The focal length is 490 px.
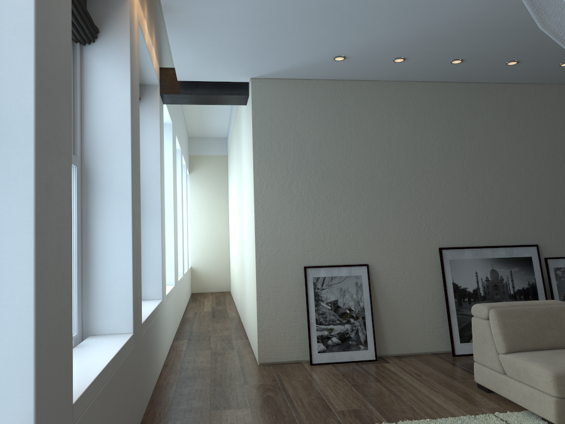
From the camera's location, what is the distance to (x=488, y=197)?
18.1 feet

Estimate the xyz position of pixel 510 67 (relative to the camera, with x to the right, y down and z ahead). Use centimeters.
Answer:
(237, -151, 510)

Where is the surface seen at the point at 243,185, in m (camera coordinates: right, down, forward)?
(-0.53, -0.37, 6.70)

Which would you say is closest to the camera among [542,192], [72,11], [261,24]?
[72,11]

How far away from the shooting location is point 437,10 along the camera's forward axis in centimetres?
377

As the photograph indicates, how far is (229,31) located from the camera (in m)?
4.04

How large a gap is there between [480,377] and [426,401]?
550mm

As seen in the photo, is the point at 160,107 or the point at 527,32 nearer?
the point at 527,32

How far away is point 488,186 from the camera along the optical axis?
5.51m

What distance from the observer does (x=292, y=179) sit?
5.19 metres

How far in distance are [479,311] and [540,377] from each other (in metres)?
0.81

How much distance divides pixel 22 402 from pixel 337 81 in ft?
15.0

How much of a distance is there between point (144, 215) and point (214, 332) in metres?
2.40

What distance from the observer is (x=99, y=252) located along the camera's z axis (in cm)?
327

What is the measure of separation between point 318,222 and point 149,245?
5.94 ft

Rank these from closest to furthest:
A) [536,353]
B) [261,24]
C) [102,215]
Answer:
1. [102,215]
2. [536,353]
3. [261,24]

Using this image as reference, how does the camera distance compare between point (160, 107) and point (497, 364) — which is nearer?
point (497, 364)

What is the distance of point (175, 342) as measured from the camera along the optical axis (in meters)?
6.31

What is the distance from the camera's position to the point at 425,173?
17.8 feet

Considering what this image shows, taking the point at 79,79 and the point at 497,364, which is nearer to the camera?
the point at 79,79

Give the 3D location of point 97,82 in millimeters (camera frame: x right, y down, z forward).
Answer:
(-1261, -881, 3332)

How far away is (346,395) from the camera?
397 cm

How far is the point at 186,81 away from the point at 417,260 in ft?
10.5
